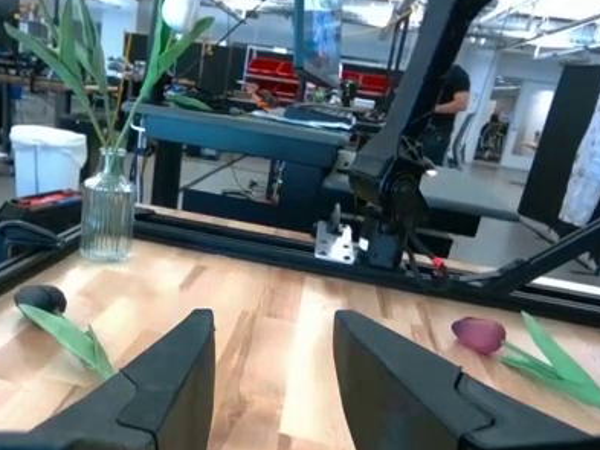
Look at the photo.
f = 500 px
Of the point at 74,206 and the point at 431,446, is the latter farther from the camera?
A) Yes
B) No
B
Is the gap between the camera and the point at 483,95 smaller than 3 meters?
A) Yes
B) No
B
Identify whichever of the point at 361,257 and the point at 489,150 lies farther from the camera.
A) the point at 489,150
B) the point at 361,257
A
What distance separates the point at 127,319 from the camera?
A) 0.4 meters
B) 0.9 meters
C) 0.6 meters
A
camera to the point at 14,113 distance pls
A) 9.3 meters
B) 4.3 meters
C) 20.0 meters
B
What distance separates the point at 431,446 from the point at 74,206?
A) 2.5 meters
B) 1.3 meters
A
